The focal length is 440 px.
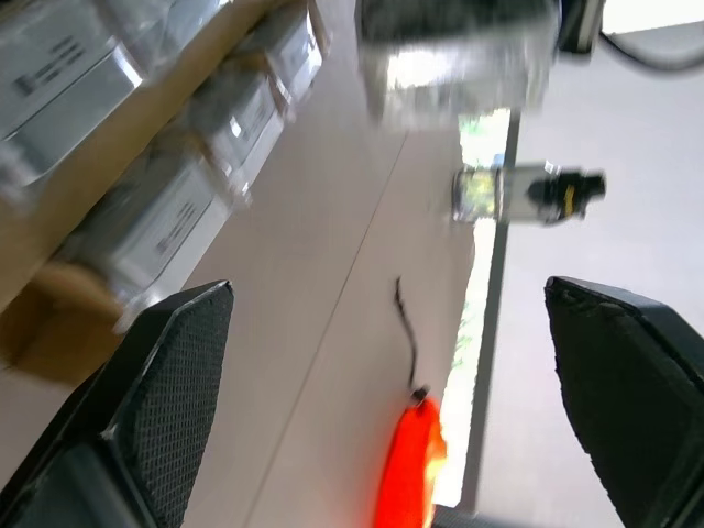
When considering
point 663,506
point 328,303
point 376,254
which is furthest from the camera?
point 376,254

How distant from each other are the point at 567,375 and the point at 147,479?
0.259 feet

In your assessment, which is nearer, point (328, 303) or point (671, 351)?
point (671, 351)

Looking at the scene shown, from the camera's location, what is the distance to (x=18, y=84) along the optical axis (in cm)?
8.9

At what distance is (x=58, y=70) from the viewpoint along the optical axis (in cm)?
9.6

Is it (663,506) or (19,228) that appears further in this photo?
(19,228)

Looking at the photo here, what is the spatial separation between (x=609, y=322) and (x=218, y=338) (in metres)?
0.07

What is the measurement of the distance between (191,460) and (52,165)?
0.228 feet

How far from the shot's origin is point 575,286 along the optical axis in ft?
0.29

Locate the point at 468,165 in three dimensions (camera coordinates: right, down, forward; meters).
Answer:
(0.193, -0.153, 0.692)

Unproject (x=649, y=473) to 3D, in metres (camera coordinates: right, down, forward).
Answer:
(0.045, 0.031, 0.064)

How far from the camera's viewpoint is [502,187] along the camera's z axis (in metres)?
0.58

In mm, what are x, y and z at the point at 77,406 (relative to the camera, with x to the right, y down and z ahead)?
(-36, 20, 58)

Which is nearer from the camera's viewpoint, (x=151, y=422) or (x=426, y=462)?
(x=151, y=422)

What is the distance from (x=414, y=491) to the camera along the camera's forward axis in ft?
1.17

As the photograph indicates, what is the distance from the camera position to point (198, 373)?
7.9cm

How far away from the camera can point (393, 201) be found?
42.0 cm

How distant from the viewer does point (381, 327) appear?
0.40 meters

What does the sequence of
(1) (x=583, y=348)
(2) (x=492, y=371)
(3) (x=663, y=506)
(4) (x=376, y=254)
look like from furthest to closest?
(2) (x=492, y=371) → (4) (x=376, y=254) → (1) (x=583, y=348) → (3) (x=663, y=506)

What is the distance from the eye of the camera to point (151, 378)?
0.06 meters

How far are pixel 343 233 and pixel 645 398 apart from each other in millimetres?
270

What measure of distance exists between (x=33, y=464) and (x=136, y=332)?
0.02 m

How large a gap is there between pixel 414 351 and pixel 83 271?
0.41 metres
